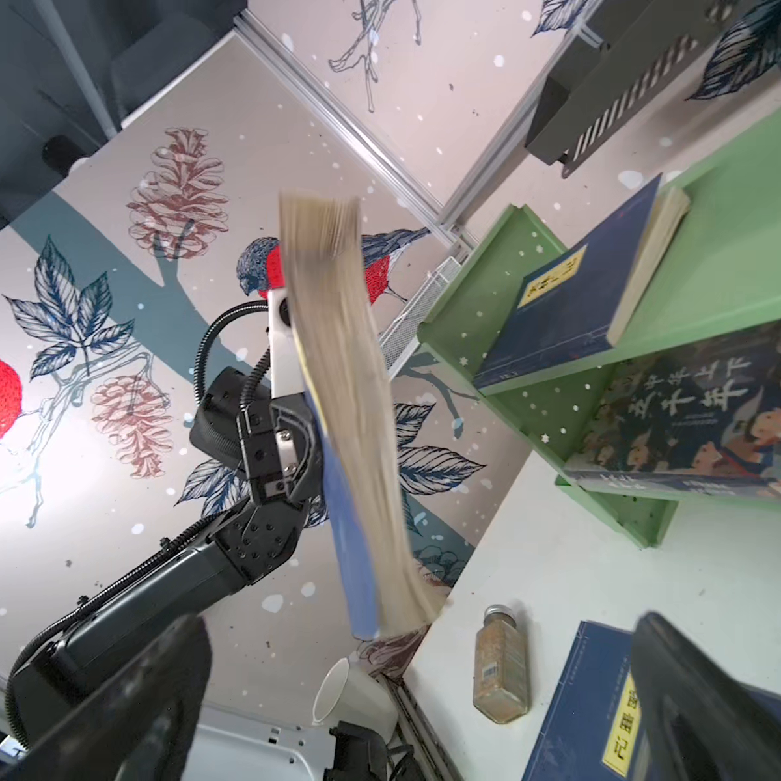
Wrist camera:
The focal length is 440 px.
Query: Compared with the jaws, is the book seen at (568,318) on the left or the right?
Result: Right for the book seen at (568,318).
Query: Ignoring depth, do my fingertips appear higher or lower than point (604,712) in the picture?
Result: In the picture, the fingertips appear higher than point (604,712).
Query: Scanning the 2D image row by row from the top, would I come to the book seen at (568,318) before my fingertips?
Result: Yes.
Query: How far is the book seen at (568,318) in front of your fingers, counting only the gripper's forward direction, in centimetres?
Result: 24.7 centimetres or so.
